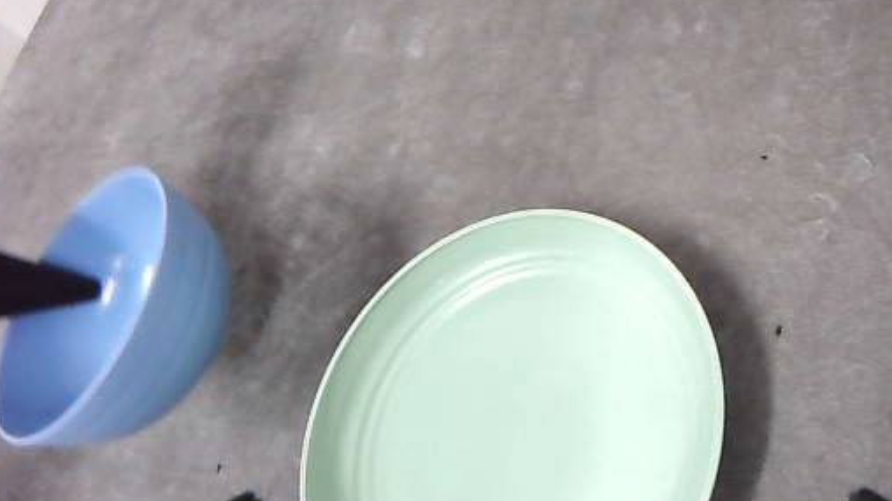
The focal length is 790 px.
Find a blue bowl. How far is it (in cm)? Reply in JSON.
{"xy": [90, 350], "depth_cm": 42.4}
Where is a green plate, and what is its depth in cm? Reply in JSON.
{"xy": [511, 447], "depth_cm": 34.7}
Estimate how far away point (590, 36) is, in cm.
42.5
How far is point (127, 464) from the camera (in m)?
0.460
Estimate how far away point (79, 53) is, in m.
0.703
